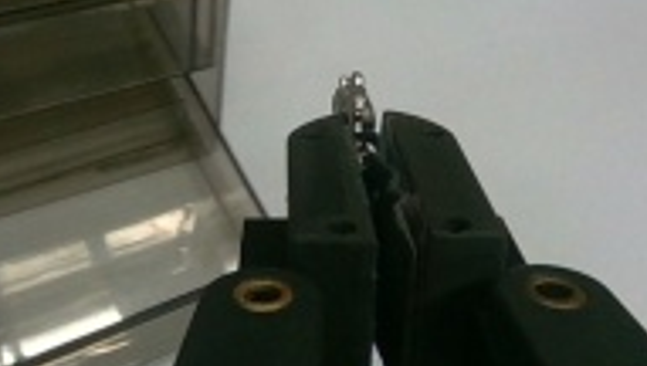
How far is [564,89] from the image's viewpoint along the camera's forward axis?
0.280m

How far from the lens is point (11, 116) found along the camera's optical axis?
18.6 cm

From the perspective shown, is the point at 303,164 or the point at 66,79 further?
the point at 66,79

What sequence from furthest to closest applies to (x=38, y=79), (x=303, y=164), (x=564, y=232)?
(x=564, y=232)
(x=38, y=79)
(x=303, y=164)

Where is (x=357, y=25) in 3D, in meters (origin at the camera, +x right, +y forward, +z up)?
(0.013, 0.284, 0.061)

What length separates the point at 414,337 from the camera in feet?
0.267

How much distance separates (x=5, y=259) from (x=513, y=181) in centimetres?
16.1

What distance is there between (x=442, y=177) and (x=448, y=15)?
0.220 metres

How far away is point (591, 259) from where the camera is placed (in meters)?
0.235

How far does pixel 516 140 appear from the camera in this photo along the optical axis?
0.261 metres

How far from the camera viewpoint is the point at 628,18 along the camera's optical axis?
0.313 m

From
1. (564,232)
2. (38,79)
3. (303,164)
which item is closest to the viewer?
(303,164)

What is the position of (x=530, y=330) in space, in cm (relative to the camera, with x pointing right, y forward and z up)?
(1.9, 6.8, -1.3)

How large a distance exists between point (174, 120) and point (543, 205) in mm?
123

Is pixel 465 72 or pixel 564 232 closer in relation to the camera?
pixel 564 232

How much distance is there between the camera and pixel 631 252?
9.40 inches

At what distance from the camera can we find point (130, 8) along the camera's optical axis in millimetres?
178

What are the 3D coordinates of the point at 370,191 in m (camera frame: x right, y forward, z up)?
(0.006, 0.098, -0.001)

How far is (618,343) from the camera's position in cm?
6.7

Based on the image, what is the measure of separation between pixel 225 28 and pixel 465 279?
0.137m

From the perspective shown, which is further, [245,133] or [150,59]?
[245,133]

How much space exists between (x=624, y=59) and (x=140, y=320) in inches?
8.71

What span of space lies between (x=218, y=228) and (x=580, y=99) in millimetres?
147
